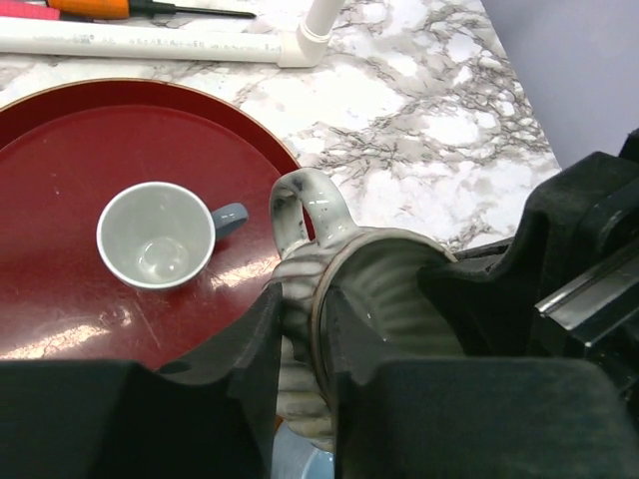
Operator: Distance from camera to the surface at column 339, row 180 minus distance to the surface at column 563, row 343: what is it?
A) 547 millimetres
B) 898 millimetres
C) 332 millimetres
Robot: C
Operator: Distance from camera to the surface at column 160, row 168 minus distance to the surface at column 260, row 408: what is it?
A) 261 millimetres
B) 97 millimetres
C) 160 millimetres
Robot: A
Operator: Distance from camera to the surface at column 349, row 277 minus distance to the surface at column 600, row 268: what is it?
A) 92 millimetres
B) 140 millimetres
Robot: A
Operator: What's the z-distance of the surface at column 87, row 192 from the camera?
A) 179 millimetres
B) 318 millimetres
C) 564 millimetres
Robot: B
Operator: How far do you reckon the surface at column 160, row 168 is from the surface at column 600, row 268?
A) 686 millimetres
B) 1385 millimetres
C) 2798 millimetres
D) 340 millimetres
Robot: D
